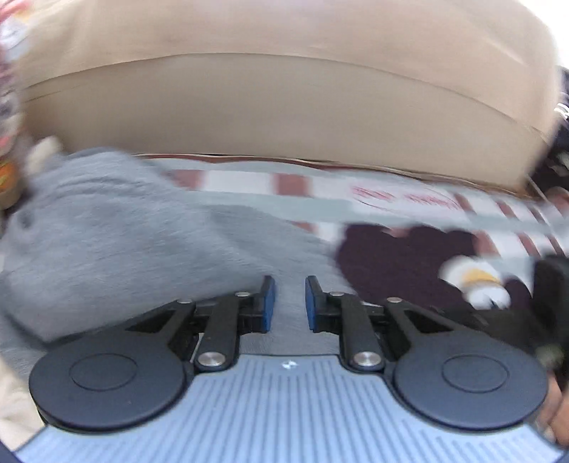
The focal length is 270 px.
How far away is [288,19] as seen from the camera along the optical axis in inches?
12.74

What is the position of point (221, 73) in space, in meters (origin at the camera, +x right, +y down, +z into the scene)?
(-0.113, -0.278, 0.383)

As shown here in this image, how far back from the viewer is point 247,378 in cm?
6.0

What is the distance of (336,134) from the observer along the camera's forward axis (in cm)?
48.0

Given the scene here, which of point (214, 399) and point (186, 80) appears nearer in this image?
point (214, 399)

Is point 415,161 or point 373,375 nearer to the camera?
point 373,375

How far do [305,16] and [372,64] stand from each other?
0.144m

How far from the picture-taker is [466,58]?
337 millimetres

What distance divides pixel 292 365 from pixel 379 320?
0.048 m

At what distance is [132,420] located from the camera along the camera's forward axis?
0.130 ft

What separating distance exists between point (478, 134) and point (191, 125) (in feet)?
2.019

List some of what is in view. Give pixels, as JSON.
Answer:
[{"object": "grey sweater", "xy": [125, 232]}]

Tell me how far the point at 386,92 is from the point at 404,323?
465 mm

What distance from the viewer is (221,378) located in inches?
2.36

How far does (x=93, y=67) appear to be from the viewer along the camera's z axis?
32.0cm

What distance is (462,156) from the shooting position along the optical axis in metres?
0.504

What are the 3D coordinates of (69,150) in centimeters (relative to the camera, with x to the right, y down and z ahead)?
(-50.8, -19.8, 43.4)

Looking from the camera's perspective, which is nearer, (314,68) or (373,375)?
(373,375)
